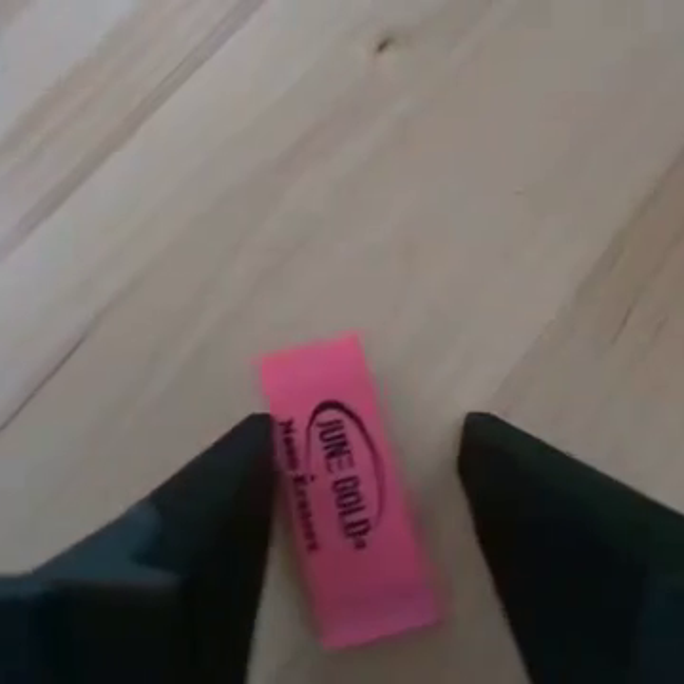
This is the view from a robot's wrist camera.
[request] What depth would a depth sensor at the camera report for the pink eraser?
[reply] Approx. 9.5 cm.
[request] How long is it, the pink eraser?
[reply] Approx. 4.6 cm.
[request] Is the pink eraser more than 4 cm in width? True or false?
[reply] False.
